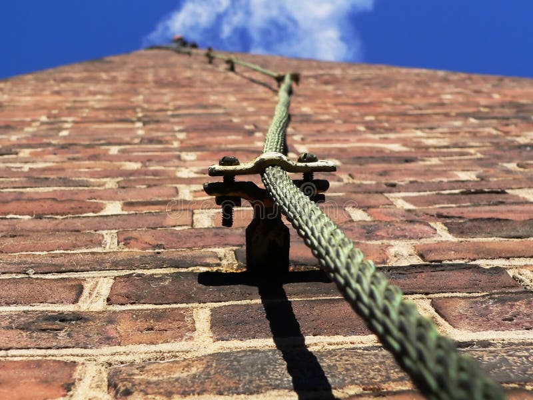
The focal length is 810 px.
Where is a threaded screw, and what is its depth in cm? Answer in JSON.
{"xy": [228, 200], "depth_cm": 54.0}
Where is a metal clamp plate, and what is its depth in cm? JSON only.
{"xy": [270, 162], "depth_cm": 53.0}
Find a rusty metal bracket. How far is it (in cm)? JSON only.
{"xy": [263, 205], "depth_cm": 54.1}
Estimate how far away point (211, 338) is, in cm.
47.1
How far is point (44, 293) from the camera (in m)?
0.512
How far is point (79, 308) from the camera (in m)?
0.497
